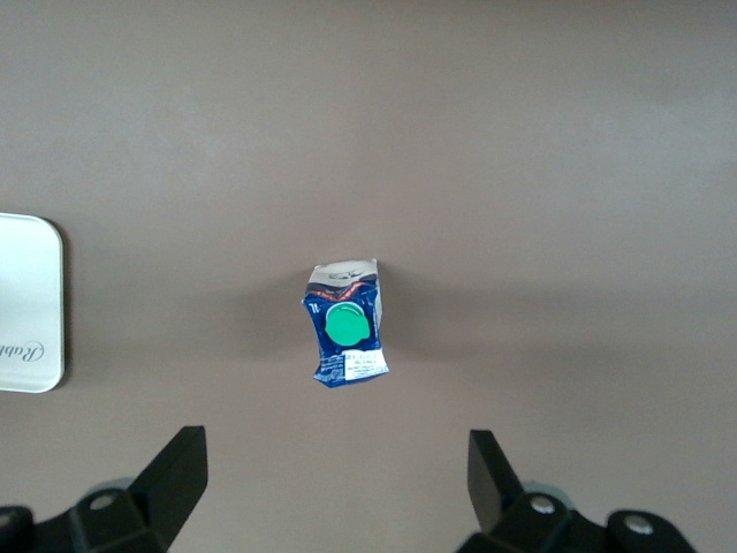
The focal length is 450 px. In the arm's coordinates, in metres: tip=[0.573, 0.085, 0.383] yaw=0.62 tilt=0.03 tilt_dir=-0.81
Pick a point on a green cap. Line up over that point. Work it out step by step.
Green cap: at (347, 325)
Going straight down, the gripper lands at: (354, 321)
Error right in the image ≈ -0.005 m
Error up in the image ≈ -0.004 m
Image right, in the arm's axes = (cos(yaw), sin(yaw)) = (cos(0.62), sin(0.62)) = (0.814, 0.581)
Image up, in the arm's axes = (-sin(yaw), cos(yaw)) = (-0.581, 0.814)
Move = error right × image right + error up × image up = -0.005 × (0.814, 0.581) + (-0.004) × (-0.581, 0.814) = (-0.002, -0.006) m
New position = tip + move = (0.573, 0.085) + (-0.002, -0.006) = (0.571, 0.079) m
Length of the move = √((-0.002)² + (-0.006)²) = 0.006 m
Lined up to begin with (within 0.02 m)? 0.006 < 0.02, so yes
